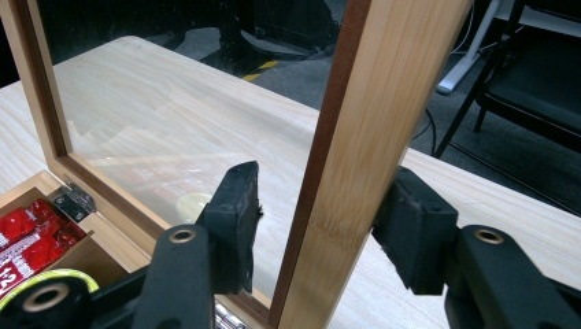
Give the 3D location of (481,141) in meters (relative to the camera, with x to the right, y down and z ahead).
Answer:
(0.803, -0.098, 1.233)

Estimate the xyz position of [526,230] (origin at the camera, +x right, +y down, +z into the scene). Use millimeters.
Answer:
(214, 59, 265)

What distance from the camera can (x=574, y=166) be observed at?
114.4 cm

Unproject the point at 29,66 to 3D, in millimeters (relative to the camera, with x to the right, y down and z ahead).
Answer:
(-149, -57, 169)

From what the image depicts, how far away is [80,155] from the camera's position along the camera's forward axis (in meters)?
0.206

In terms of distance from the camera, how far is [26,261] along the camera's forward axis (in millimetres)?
171

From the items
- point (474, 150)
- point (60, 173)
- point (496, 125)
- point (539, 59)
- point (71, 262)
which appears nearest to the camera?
point (71, 262)

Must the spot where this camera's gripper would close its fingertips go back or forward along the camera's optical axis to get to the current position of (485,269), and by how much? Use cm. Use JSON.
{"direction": "back", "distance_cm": 5.5}

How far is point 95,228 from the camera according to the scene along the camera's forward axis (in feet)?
0.611

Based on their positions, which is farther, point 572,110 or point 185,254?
point 572,110

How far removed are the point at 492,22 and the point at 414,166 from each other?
162.1 centimetres

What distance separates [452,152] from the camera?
118.3cm

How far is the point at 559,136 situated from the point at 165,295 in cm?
93.5

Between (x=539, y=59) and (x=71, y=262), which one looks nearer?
(x=71, y=262)

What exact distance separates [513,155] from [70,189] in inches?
56.56

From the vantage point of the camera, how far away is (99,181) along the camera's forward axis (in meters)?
0.198

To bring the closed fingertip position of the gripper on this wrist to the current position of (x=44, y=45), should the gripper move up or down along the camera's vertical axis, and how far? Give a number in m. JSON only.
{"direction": "up", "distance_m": 0.076}

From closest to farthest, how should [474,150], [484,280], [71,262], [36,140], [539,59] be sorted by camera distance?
[484,280]
[71,262]
[36,140]
[539,59]
[474,150]

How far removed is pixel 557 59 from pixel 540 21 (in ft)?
2.366

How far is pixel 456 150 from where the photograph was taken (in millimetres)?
1191

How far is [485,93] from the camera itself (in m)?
0.791

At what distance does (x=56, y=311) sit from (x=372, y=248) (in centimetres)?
23.9

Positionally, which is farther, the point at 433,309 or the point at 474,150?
the point at 474,150

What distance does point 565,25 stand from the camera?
1.295 m

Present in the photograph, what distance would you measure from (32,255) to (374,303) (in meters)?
0.229

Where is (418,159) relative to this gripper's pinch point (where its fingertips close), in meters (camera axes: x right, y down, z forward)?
(0.133, -0.014, 0.212)

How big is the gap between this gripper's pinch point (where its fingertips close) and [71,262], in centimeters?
16.1
